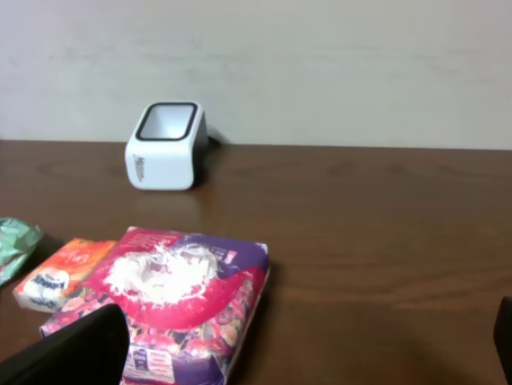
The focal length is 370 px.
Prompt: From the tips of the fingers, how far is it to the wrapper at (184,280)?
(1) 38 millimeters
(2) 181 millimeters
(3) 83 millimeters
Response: (2) 181 millimeters

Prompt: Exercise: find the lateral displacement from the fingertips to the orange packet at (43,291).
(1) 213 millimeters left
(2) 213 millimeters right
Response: (1) 213 millimeters left

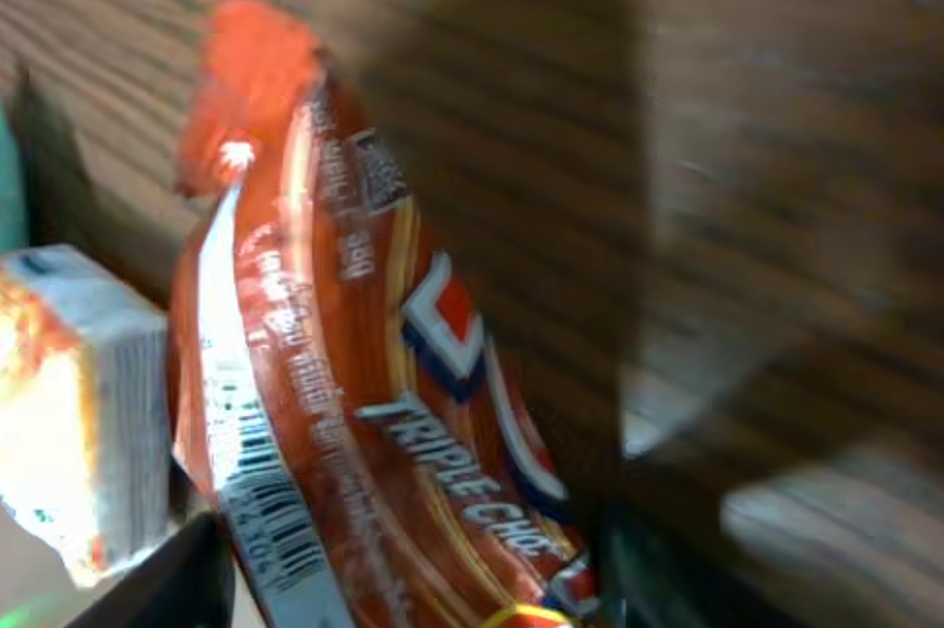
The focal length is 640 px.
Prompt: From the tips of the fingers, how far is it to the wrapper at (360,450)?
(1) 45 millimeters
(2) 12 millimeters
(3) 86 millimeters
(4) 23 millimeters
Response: (4) 23 millimeters

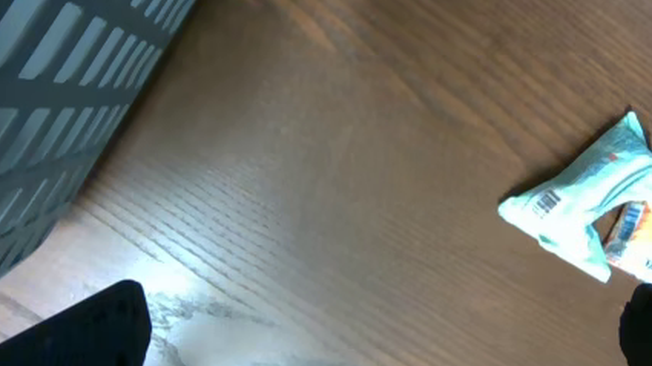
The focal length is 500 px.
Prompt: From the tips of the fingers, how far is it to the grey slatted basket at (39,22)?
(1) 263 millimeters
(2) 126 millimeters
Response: (2) 126 millimeters

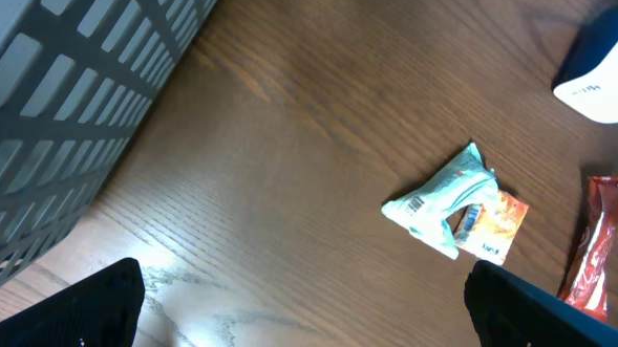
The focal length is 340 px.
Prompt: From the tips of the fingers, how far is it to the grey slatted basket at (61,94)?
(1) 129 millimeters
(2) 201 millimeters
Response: (1) 129 millimeters

